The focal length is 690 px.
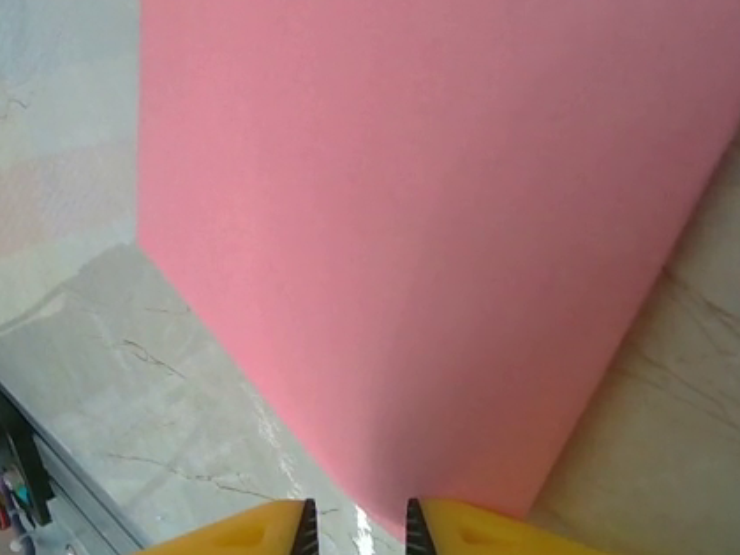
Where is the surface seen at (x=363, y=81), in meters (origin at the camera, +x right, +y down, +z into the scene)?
(-0.001, -0.024, 0.086)

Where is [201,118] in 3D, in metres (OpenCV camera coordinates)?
(-0.028, -0.027, 0.116)

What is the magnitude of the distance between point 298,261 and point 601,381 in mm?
52

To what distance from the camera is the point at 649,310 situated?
70 mm

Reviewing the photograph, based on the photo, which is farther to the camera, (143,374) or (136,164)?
(143,374)

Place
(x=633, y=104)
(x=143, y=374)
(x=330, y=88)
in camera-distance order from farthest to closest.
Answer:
(x=143, y=374) → (x=330, y=88) → (x=633, y=104)

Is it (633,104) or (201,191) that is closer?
(633,104)

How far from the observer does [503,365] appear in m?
0.087

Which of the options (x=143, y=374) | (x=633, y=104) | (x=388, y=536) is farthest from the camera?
(x=143, y=374)

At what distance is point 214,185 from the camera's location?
0.398ft

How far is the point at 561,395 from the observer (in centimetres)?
8.2

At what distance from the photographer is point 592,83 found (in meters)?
0.065

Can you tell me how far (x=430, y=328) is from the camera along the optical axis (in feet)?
0.309

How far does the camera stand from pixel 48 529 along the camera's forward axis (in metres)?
0.402

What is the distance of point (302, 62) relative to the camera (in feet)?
0.304

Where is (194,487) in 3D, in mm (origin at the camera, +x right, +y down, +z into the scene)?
(-48, 58, 189)

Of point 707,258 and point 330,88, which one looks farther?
point 330,88

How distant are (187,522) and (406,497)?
0.378 feet

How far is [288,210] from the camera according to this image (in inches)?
4.25

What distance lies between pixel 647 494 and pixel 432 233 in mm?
39

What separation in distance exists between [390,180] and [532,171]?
2.2 cm

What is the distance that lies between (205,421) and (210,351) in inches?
1.00

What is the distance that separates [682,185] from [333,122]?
0.046 meters
